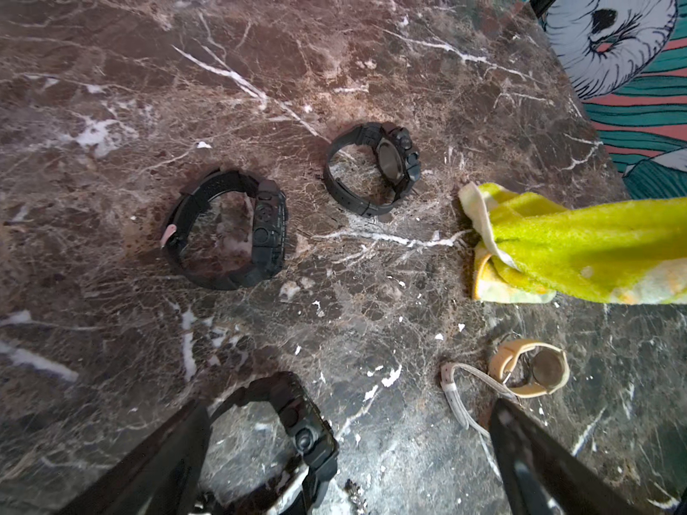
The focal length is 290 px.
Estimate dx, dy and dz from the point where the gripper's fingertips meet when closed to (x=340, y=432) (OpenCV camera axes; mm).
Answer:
(-3, 64, 105)

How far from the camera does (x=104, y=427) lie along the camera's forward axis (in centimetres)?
15.6

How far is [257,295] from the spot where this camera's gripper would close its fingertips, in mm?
126

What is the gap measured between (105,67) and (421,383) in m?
0.323

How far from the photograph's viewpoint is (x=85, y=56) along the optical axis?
0.659 ft

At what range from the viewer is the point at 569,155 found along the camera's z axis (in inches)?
17.41

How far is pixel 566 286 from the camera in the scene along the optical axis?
0.823 feet

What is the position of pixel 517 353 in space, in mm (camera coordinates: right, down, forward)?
(149, 77, 248)

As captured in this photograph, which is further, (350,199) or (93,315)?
(350,199)

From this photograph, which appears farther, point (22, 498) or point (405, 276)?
point (405, 276)

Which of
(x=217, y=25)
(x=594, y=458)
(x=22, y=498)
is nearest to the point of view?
(x=22, y=498)

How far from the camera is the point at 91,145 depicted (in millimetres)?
188

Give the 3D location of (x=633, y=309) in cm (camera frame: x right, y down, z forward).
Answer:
(39.4, 6.6, 39.0)

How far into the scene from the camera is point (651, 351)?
37.9 cm

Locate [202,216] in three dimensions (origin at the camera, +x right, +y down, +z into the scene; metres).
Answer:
(-0.099, -0.028, 0.204)

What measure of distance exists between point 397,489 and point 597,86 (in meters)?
0.745

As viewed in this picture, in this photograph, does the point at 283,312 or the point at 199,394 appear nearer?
the point at 199,394

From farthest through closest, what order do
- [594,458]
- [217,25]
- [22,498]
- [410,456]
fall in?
[594,458]
[217,25]
[410,456]
[22,498]

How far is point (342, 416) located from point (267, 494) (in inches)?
2.36

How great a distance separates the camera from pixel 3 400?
5.67 inches

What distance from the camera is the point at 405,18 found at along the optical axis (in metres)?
0.372

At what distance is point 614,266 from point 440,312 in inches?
5.63

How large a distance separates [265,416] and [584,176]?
539mm

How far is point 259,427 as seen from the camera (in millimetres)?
183

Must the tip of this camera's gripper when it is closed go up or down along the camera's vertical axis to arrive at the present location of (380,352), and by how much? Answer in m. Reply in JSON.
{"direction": "down", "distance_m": 0.022}

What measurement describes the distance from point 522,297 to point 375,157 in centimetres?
20.6

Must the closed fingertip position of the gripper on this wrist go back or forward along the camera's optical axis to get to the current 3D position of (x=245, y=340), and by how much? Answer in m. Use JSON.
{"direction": "forward", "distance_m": 0.097}
